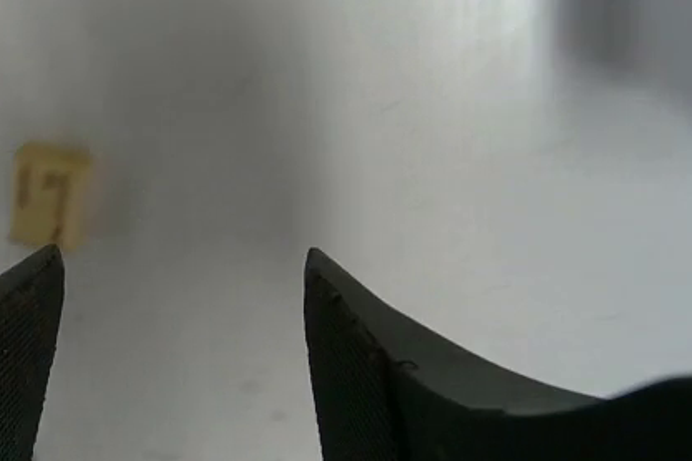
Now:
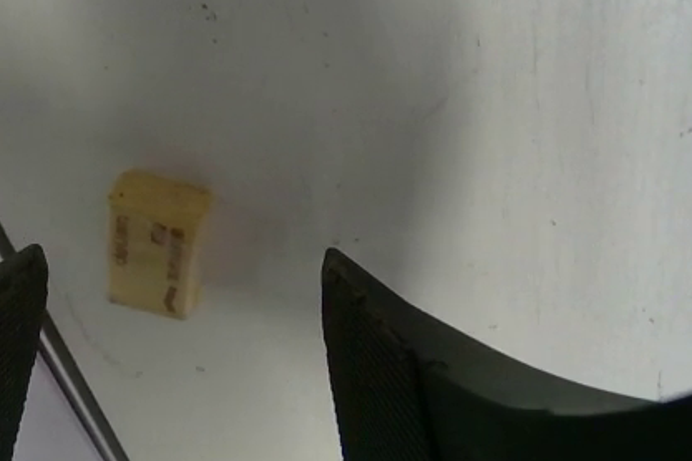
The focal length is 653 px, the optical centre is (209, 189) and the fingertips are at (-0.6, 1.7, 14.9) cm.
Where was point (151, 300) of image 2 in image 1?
[42, 238]
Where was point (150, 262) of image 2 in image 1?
[42, 205]
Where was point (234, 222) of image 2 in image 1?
[106, 181]
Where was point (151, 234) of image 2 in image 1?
[44, 182]
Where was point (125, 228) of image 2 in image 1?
[25, 178]
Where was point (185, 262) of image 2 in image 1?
[67, 204]
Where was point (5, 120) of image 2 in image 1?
out of view
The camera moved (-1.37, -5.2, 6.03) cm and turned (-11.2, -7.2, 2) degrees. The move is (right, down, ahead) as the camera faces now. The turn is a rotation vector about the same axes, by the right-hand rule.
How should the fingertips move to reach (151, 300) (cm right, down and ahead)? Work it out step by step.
Match in image 1: (42, 238)
Lens distortion: small
Without the rotation = (42, 238) rotated by (11.2, 7.2, -2) degrees = (126, 114)
Shift in y = 114 − 300 = -186 px
Pixels from centre = 114 − 189 = -75 px
Depth = (focal length × move down − pixels from centre × move ahead) ÷ shift = (653 × (-5.2) − (-75) × 6.03) ÷ (-186) = (-3395.6 − (-452.25)) ÷ (-186) = -2943.35 ÷ (-186) = 15.8 cm
Right of the camera = (x − centre x) × depth ÷ focal length = (151 − 209) × 15.8 ÷ 653 = -1.4 cm
Down from the camera = (y − centre y) × depth ÷ focal length = (300 − 189) × 15.8 ÷ 653 = 2.7 cm
From the fingertips = (right, down, depth) − fingertips = (-1.4, 2.7, 15.8) − (-0.6, 1.7, 14.9) = (-0.8, 1.0, 0.9) cm
Would closing now pinch that exact spot? maybe
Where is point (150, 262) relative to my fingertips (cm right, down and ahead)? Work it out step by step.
Match in image 1: (42, 205)
Lens distortion: small
Without the rotation = (42, 205) rotated by (11.2, 7.2, -2) degrees = (124, 82)
Shift in y = 82 − 262 = -180 px
Pixels from centre = 82 − 189 = -107 px
Depth = (focal length × move down − pixels from centre × move ahead) ÷ shift = (653 × (-5.2) − (-107) × 6.03) ÷ (-180) = (-3395.6 − (-645.21)) ÷ (-180) = -2750.39 ÷ (-180) = 15.3 cm
Right of the camera = (x − centre x) × depth ÷ focal length = (150 − 209) × 15.3 ÷ 653 = -1.4 cm
Down from the camera = (y − centre y) × depth ÷ focal length = (262 − 189) × 15.3 ÷ 653 = 1.7 cm
From the fingertips = (right, down, depth) − fingertips = (-1.4, 1.7, 15.3) − (-0.6, 1.7, 14.9) = (-0.8, 0.0, 0.4) cm
Would closing now pinch that exact spot? yes
